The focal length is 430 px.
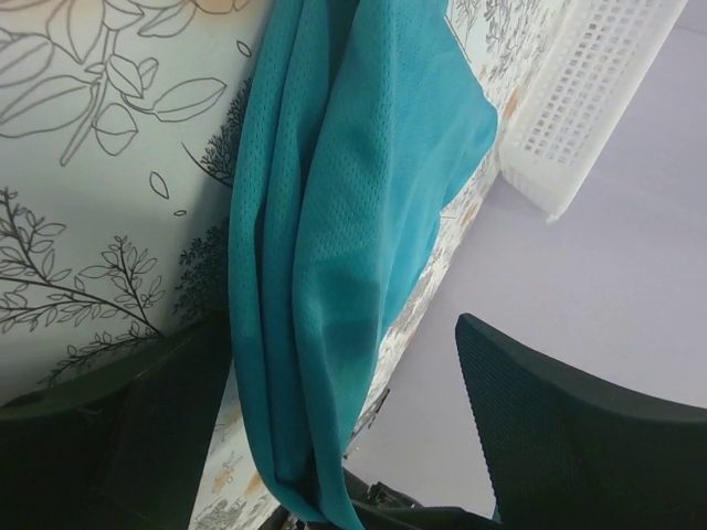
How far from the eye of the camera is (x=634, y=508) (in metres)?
0.06

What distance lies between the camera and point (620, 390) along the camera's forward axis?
3.12 inches

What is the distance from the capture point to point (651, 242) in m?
0.67

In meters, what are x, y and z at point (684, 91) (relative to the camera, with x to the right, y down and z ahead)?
(0.519, -0.272, 0.654)

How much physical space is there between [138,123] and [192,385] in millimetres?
67

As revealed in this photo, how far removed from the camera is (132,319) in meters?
0.11

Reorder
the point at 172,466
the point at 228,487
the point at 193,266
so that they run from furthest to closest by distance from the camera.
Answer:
the point at 228,487 > the point at 193,266 > the point at 172,466

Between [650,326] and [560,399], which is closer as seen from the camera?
[560,399]

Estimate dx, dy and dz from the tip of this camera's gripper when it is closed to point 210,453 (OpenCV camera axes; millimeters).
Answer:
(-62, 68, 53)

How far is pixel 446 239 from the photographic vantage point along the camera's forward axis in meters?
0.55

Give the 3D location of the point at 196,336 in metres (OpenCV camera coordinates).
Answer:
(-0.040, 0.018, 0.117)

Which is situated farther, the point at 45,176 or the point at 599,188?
the point at 599,188

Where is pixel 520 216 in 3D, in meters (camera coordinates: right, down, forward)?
(0.299, -0.088, 0.733)

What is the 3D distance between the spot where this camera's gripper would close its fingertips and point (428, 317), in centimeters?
65.7

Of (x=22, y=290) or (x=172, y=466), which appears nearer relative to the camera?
(x=22, y=290)

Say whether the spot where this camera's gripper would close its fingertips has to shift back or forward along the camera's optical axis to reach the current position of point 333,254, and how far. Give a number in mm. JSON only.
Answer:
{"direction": "back", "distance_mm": 27}

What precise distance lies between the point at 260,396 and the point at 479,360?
0.06 meters

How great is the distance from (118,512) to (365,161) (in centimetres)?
9.5

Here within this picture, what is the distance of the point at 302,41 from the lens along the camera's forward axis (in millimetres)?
105

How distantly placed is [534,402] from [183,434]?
0.273 ft

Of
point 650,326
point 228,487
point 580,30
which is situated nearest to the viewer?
point 228,487

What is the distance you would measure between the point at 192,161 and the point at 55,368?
5.6cm

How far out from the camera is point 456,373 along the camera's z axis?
777 millimetres

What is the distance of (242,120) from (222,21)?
0.99 inches

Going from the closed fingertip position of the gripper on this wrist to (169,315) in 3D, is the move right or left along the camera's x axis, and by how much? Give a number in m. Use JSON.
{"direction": "left", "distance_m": 0.049}

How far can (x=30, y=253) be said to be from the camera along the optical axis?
0.08 meters

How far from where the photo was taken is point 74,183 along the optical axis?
79mm
